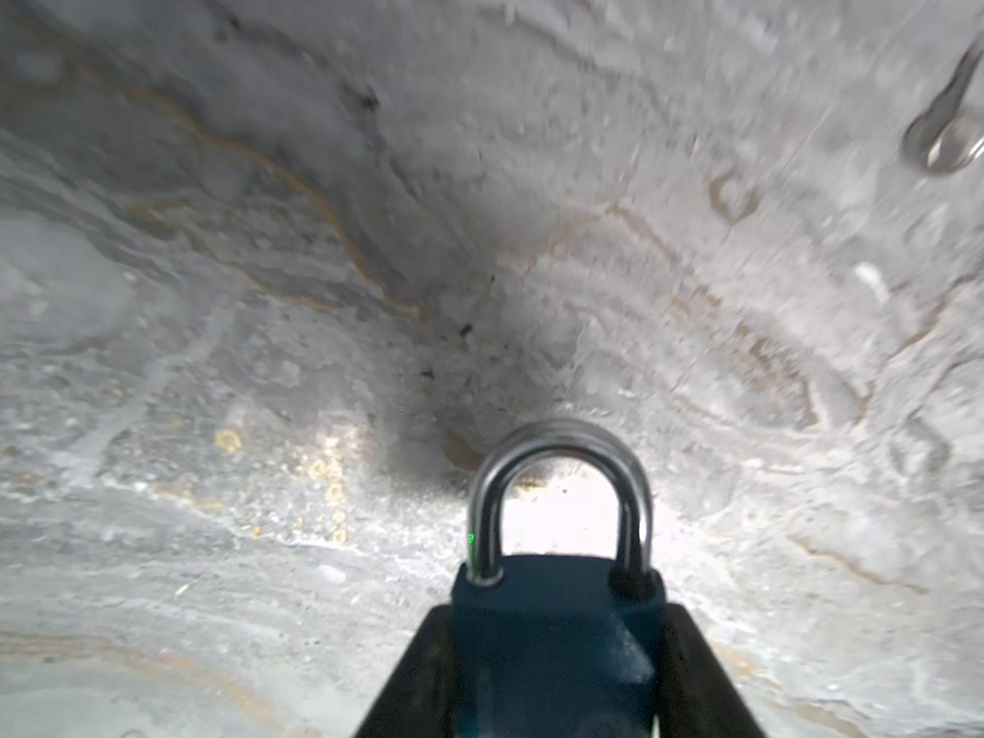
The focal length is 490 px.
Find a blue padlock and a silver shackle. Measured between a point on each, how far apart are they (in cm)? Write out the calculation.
Blue padlock: pixel (555, 619), depth ~ 7.8 cm
Silver shackle: pixel (603, 449), depth ~ 8.1 cm
Offset across the image ~ 2.6 cm
Depth offset = 8.1 - 7.8 = 0.3 cm
Total distance = sqrt(offset across the image**2 + depth offset**2) = sqrt(2.6**2 + 0.3**2) = 2.6 cm
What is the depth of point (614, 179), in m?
0.119
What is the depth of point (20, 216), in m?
0.098
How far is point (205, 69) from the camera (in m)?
0.098
